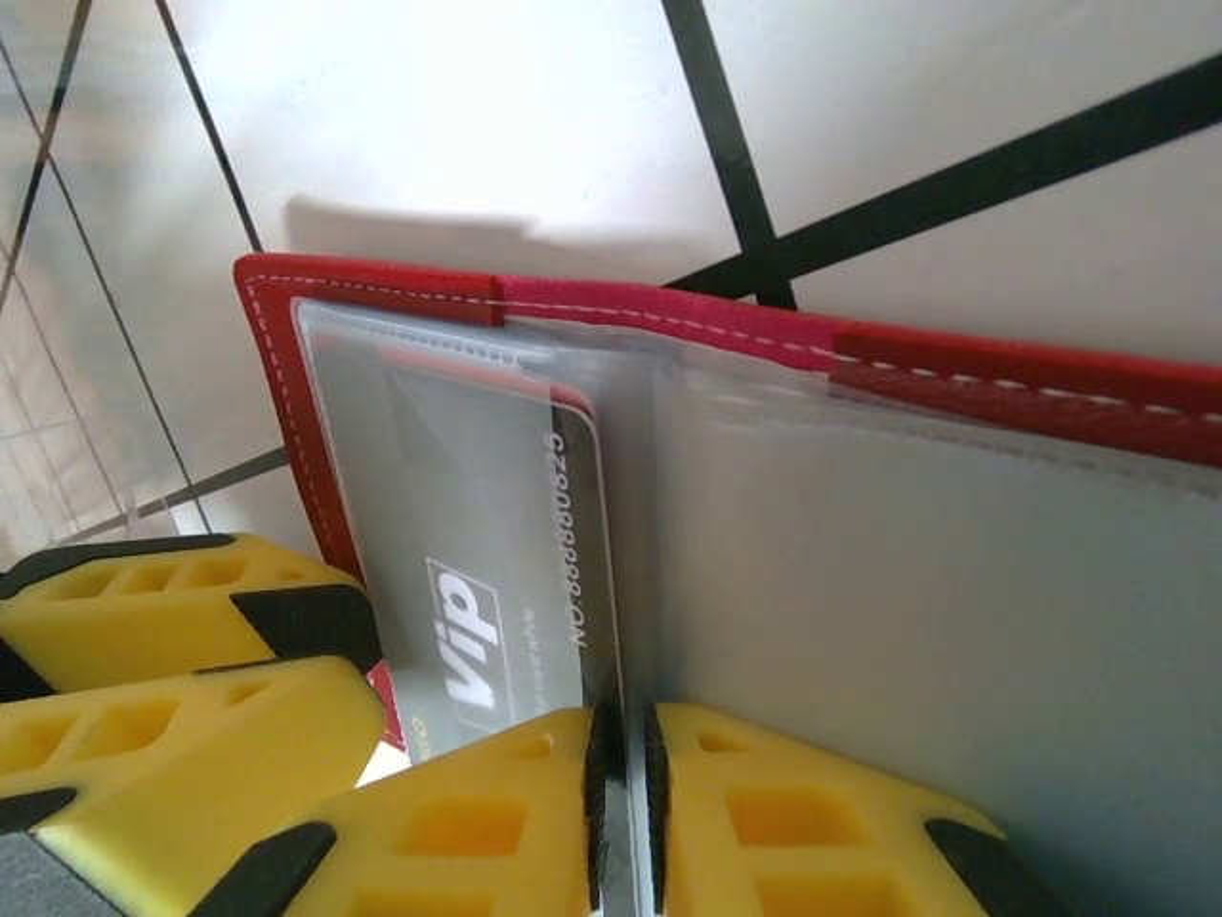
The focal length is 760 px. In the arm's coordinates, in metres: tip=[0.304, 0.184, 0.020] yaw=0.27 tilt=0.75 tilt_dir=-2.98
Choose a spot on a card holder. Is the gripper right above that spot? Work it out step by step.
Card holder: at (944, 574)
Spot straight below the gripper: (627, 745)
Offset right in the picture ~ 0.031 m
Offset up in the picture ~ 0.035 m
Picture right, in the arm's axes = (cos(yaw), sin(yaw)) = (cos(0.27), sin(0.27)) = (0.964, 0.267)
Picture up, in the arm's axes = (-sin(yaw), cos(yaw)) = (-0.267, 0.964)
Move = offset right * picture right + offset up * picture up = 0.031 * (0.964, 0.267) + 0.035 * (-0.267, 0.964) = (0.021, 0.042) m
Target = tip + move = (0.304, 0.184) + (0.021, 0.042) = (0.325, 0.226) m
Distance to move = sqrt(0.021**2 + 0.042**2) = 0.047 m
Lined up (within 0.02 m)? 0.047 >= 0.02, so no
